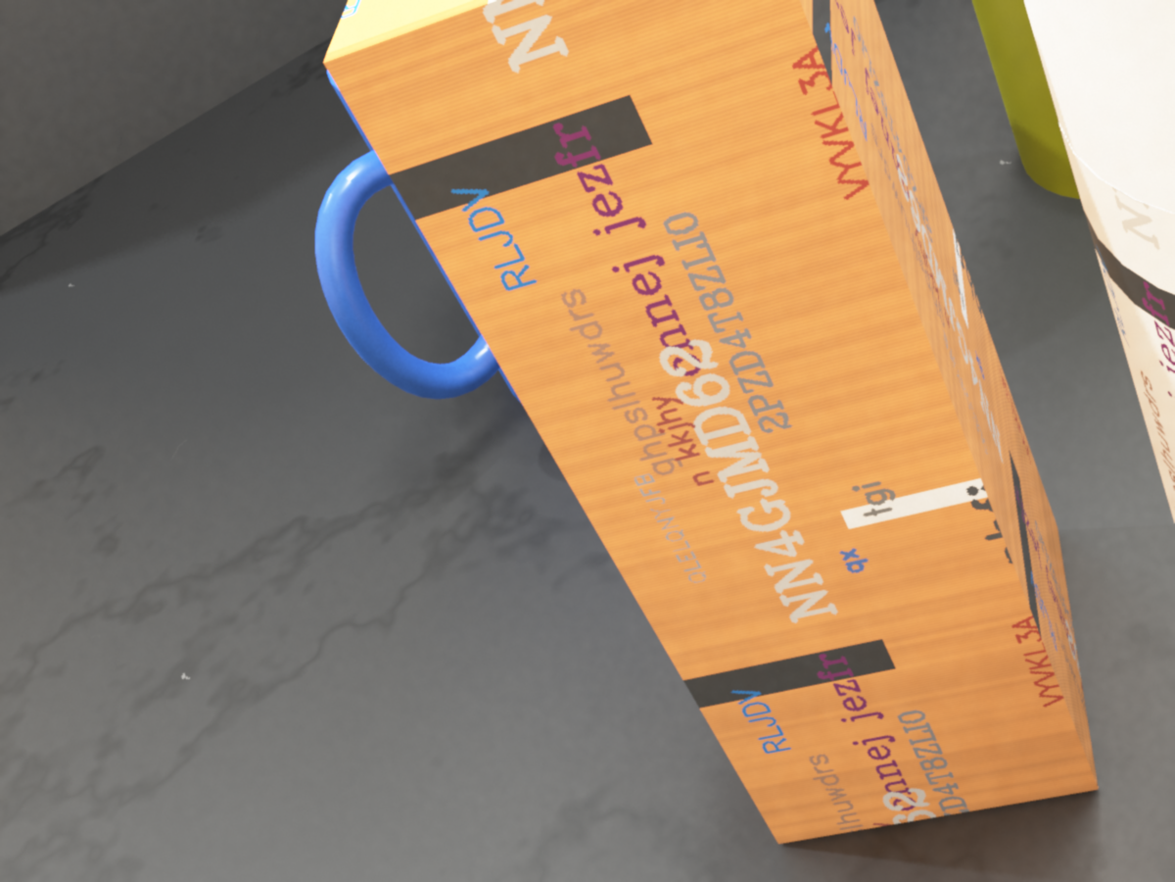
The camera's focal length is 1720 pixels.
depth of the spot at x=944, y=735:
0.33 metres
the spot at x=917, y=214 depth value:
0.30 metres
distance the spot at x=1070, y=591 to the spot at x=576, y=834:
0.12 metres
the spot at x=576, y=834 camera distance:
0.39 metres
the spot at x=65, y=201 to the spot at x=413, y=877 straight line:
0.48 metres
